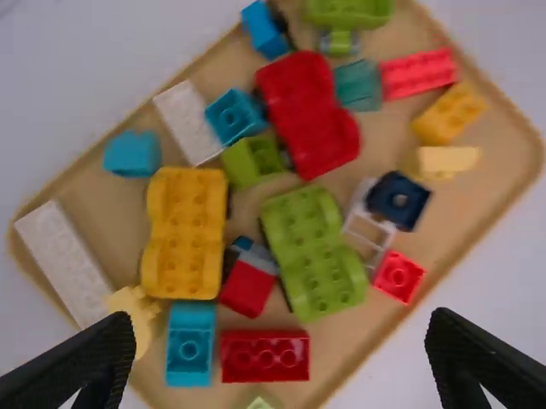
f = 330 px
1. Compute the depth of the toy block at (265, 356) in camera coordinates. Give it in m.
Approximately 0.246 m.
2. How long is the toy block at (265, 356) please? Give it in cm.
I'd guess 6.7 cm.
